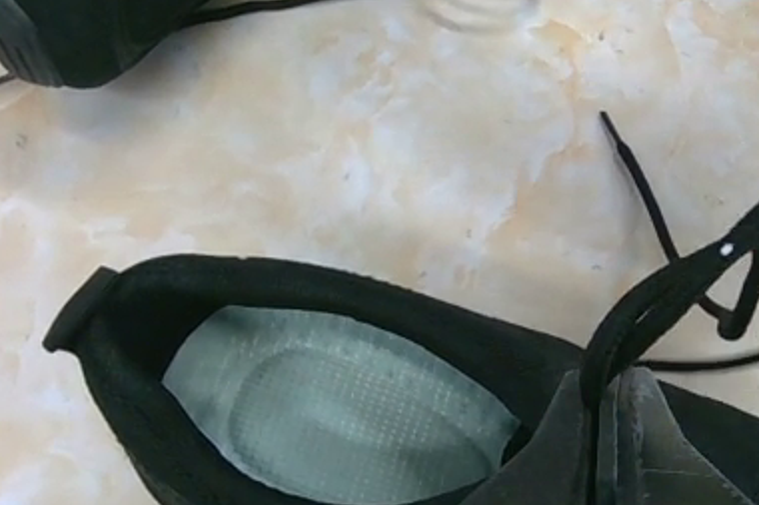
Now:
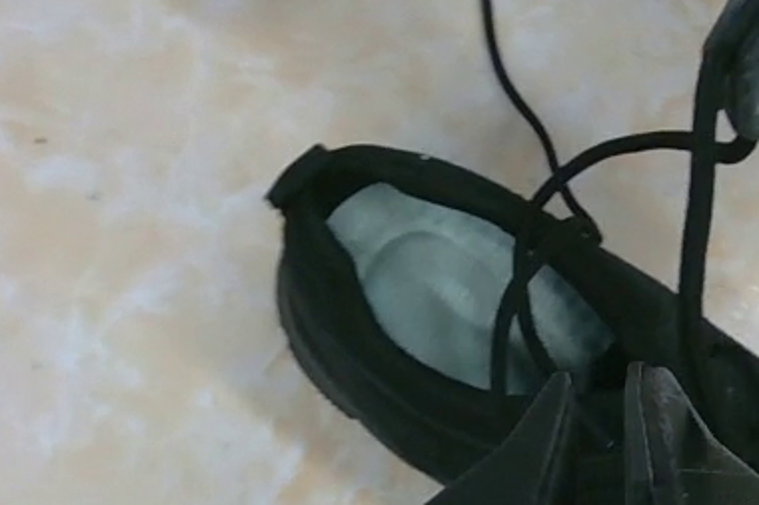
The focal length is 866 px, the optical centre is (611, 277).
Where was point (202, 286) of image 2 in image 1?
[75, 477]
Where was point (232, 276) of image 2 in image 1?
[108, 458]
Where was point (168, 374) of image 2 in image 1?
out of view
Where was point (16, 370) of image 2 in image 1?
out of view
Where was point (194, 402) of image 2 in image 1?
out of view
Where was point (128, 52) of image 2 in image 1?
out of view
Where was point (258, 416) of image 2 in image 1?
out of view
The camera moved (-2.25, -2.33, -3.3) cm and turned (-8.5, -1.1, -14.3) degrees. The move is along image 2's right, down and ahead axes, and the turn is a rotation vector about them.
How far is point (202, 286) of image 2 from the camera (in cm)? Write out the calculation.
Match in image 1: (75, 477)
Lens distortion: small
Without the rotation = (75, 477) rotated by (8.5, 1.1, 14.3) degrees = (87, 213)
Shift in x = 87 - 202 = -115 px
Pixels from centre = 87 - 611 = -524 px
Depth = (focal length * move right - pixels from centre * move ahead) / shift = (866 * (-2.25) - (-524) * (-3.3)) / (-115) = (-1948.5 - 1729.2) / (-115) = -3677.7 / (-115) = 32.0 cm
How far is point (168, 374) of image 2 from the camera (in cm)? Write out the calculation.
Match in image 1: out of view, so can't triangulate
Depth ~ 30.2 cm
